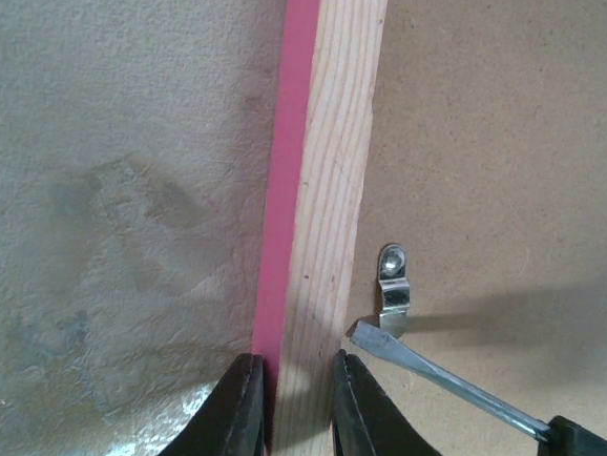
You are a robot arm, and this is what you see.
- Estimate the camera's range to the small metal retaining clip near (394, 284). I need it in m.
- It's roughly 0.102 meters from the lens.
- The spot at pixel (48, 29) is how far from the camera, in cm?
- 7.4 centimeters or so.
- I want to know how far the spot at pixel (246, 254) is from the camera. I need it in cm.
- It's about 9.7 centimeters away.
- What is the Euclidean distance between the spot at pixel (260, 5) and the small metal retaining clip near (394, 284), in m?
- About 0.071 meters, straight-line.
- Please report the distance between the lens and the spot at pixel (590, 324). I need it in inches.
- Approximately 5.5 inches.
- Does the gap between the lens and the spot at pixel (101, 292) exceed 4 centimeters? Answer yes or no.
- yes
